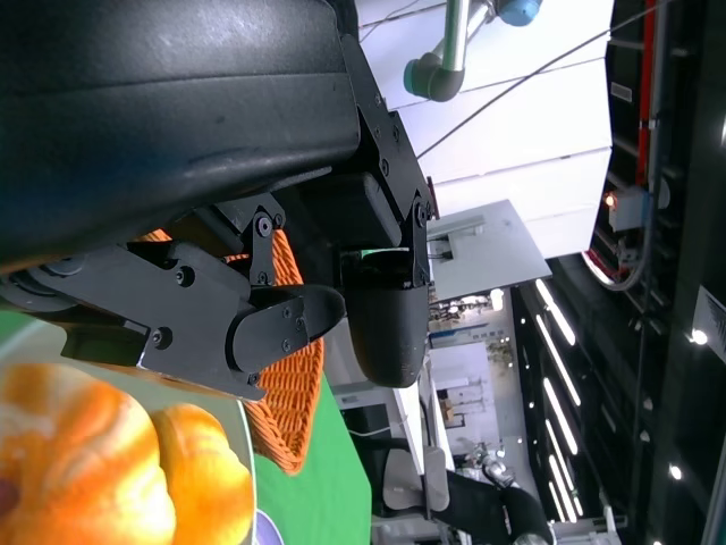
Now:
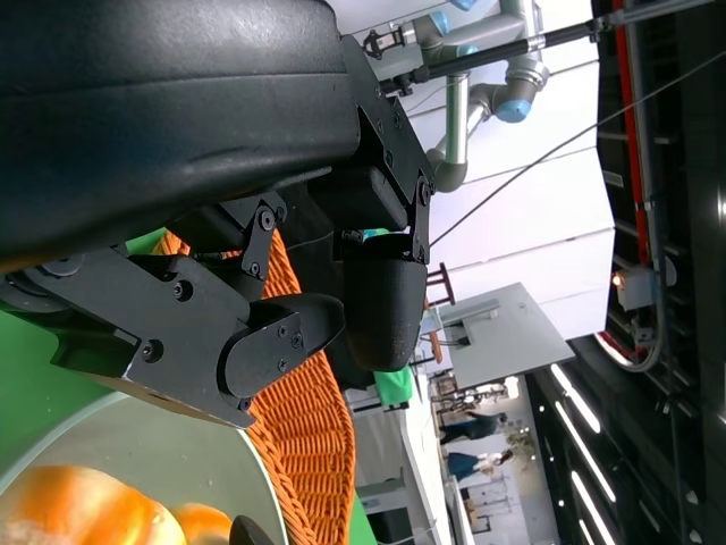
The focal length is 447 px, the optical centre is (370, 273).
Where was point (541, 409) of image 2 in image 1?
[522, 321]
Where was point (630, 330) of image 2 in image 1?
[615, 251]
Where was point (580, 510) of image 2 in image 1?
[547, 411]
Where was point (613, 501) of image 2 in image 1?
[578, 404]
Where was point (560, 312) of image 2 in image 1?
[545, 231]
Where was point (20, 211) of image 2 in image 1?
on the gripper
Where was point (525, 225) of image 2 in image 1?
[521, 140]
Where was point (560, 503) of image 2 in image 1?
[531, 405]
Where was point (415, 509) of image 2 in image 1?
[391, 406]
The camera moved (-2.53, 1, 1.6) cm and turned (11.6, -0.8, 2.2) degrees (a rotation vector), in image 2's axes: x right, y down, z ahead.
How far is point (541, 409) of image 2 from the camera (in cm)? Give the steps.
Match in image 1: (522, 321)
Lens distortion: small
Corrected for the turn = (522, 321) rotated by (-11.6, 0.8, -2.2) degrees = (539, 410)
Parallax in x = 539 − 541 = -2 px, too small to triangulate
Estimated depth ≈ 514.5 cm
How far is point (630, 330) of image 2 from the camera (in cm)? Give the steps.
Match in image 1: (615, 251)
Lens distortion: small
Corrected for the turn = (615, 251) rotated by (-11.6, 0.8, -2.2) degrees = (626, 332)
Parallax in x = 626 − 630 = -4 px, too small to triangulate
Estimated depth ≈ 451.3 cm
